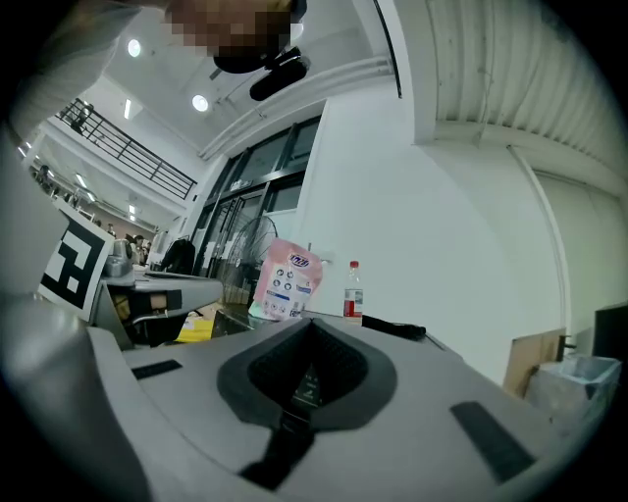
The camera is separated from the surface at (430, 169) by 99 cm.
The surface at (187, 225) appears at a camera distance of 306 cm.
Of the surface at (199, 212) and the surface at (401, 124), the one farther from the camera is the surface at (199, 212).
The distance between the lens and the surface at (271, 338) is 7 cm.
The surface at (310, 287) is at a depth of 50 cm.
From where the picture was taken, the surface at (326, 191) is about 135 cm away.
